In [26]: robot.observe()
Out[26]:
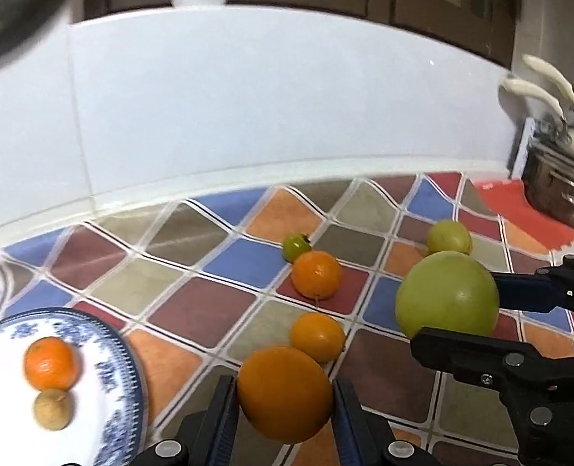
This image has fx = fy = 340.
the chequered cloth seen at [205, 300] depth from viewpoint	26.3 centimetres
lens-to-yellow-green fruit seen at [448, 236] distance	30.5 centimetres
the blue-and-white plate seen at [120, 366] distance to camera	18.5 centimetres
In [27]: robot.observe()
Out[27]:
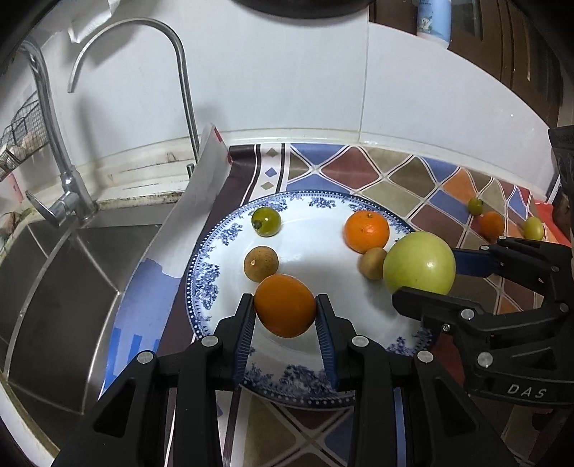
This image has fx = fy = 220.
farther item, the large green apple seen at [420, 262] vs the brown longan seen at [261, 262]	the brown longan
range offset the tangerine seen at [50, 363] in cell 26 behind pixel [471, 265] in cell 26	2.6 centimetres
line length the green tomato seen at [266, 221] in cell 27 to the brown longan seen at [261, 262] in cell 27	5.1 centimetres
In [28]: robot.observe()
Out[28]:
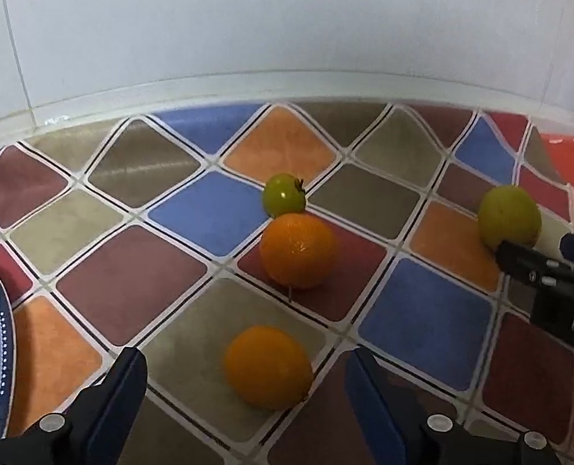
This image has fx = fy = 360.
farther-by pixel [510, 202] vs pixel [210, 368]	5.2 centimetres
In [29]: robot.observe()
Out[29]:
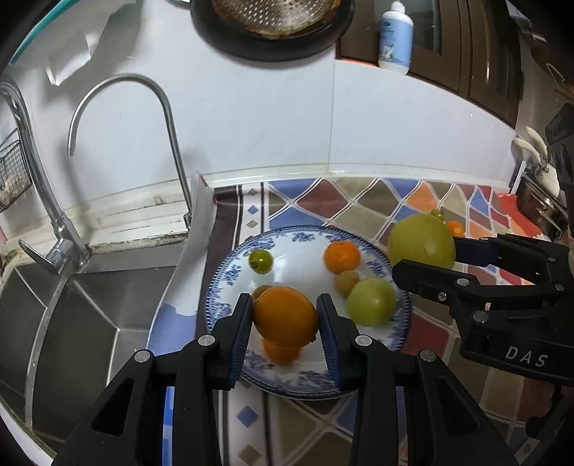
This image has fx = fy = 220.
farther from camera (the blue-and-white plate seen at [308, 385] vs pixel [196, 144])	pixel [196, 144]
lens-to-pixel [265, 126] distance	29.7 centimetres
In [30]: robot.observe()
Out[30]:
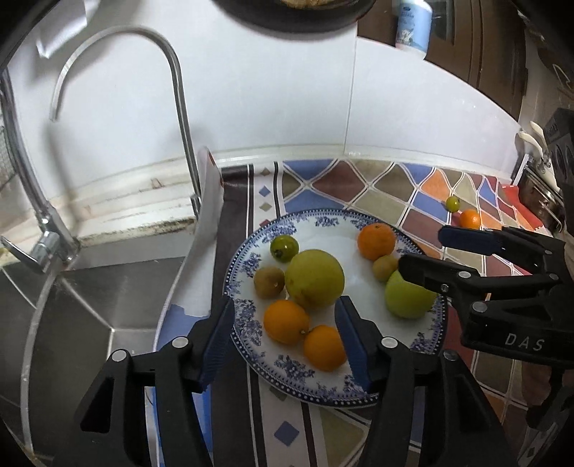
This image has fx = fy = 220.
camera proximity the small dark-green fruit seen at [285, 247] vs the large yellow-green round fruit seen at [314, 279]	the large yellow-green round fruit
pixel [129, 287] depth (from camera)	21.4 centimetres
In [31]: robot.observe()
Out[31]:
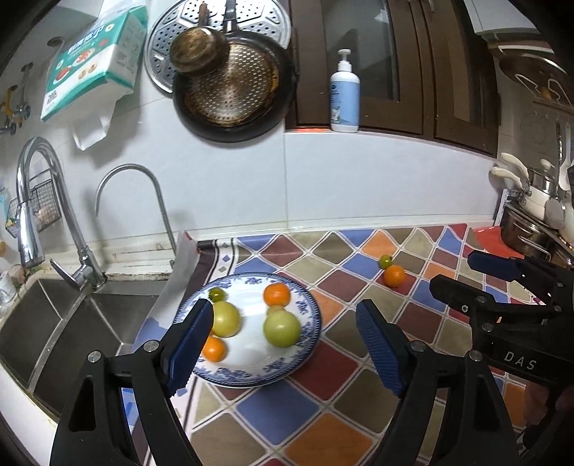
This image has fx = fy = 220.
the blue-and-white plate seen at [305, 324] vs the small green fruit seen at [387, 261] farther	the small green fruit
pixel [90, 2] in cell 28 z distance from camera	18.5 centimetres
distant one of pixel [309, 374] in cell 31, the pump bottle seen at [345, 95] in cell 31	the pump bottle seen at [345, 95] in cell 31
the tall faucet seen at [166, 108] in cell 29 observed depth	17.6 centimetres
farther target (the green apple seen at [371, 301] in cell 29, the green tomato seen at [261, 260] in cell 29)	the green tomato
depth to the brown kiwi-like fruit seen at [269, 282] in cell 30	17.6 centimetres
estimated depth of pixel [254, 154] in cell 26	37.3 centimetres
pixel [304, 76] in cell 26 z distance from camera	35.1 centimetres
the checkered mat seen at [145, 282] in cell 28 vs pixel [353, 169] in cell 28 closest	the checkered mat seen at [145, 282] in cell 28
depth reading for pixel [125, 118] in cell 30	21.1 centimetres
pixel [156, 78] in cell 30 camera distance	18.8 centimetres
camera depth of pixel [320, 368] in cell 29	16.3 centimetres
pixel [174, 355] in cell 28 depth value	14.8 centimetres
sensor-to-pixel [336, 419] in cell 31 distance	17.1 centimetres
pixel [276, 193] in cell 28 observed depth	20.9 centimetres
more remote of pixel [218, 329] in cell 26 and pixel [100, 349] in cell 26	pixel [218, 329] in cell 26
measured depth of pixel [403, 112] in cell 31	40.5 centimetres
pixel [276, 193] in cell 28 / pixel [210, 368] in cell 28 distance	10.8 centimetres
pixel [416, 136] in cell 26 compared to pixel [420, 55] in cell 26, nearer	pixel [420, 55] in cell 26
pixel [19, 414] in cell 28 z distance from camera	11.2 centimetres
